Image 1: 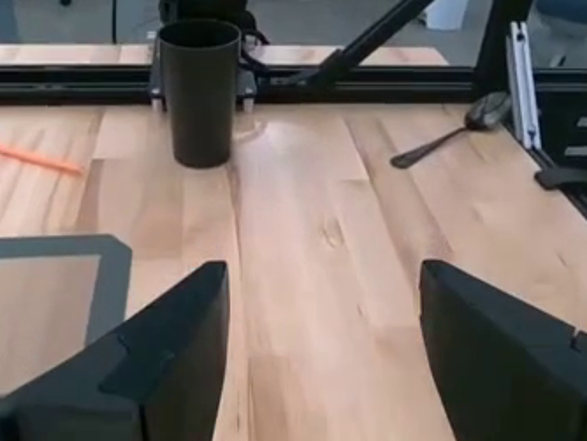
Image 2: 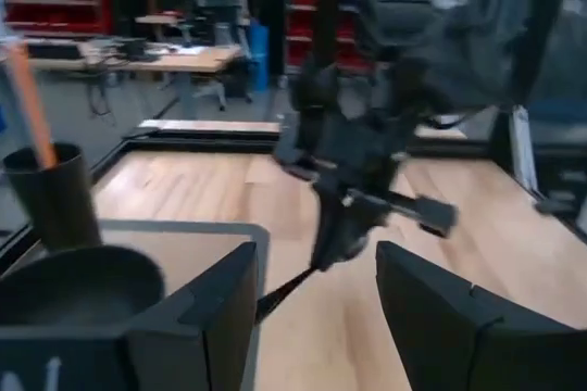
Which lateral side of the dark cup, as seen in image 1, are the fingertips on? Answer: right
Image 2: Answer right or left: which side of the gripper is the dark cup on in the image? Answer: left
